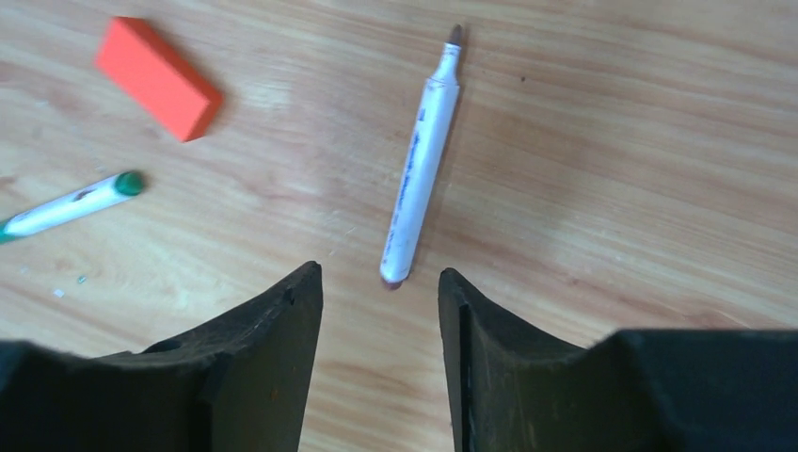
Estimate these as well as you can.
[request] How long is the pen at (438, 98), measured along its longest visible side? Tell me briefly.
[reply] Estimated 110 mm.
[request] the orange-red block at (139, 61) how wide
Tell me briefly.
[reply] roughly 27 mm
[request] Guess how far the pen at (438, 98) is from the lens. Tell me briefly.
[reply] It's roughly 150 mm from the lens.
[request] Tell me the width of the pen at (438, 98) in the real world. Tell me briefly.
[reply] 13 mm wide.
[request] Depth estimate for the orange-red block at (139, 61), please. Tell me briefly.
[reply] The camera is 167 mm from the orange-red block at (139, 61).
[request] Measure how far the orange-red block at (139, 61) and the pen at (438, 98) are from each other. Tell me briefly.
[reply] Around 126 mm.
